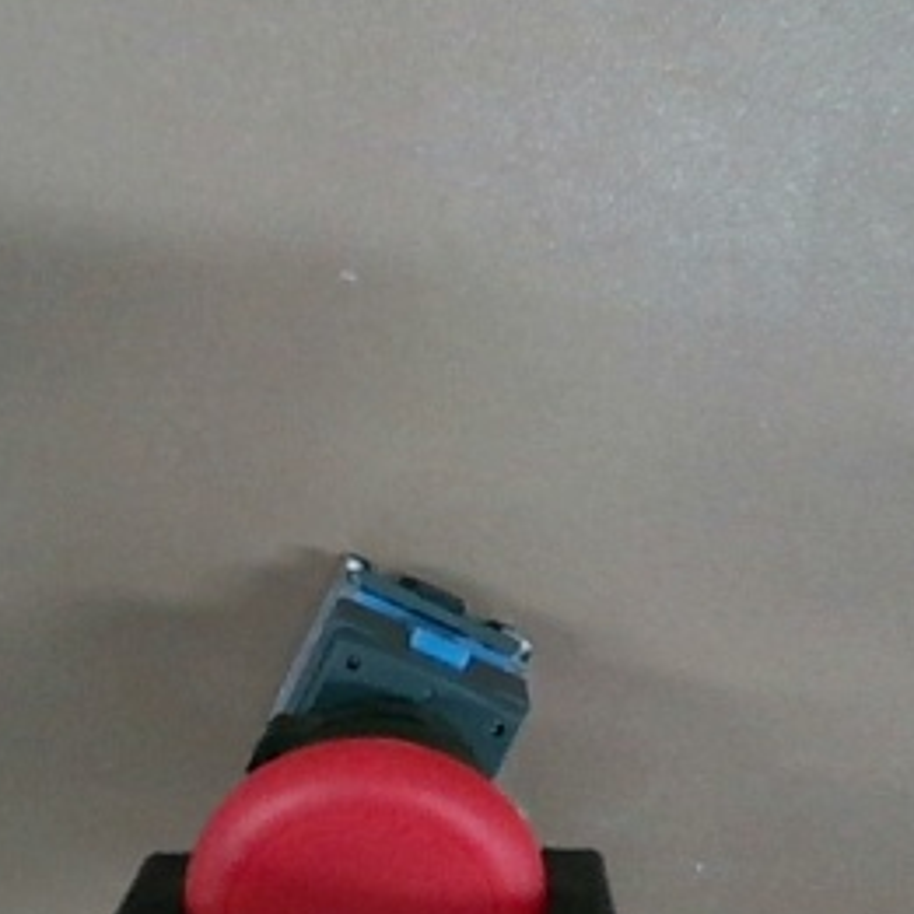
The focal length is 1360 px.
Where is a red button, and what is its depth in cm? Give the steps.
Position in the image: (365, 894)
Endpoints: (187, 912), (544, 912)
Size in pixels = 544 - 187 = 357 px
Real size: about 3.7 cm
Depth = focal length * real size / size in pixels = 1360 * 3.7 / 357 = 14.1 cm
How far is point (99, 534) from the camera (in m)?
0.207
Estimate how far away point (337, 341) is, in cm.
20.4
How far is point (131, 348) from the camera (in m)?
0.202
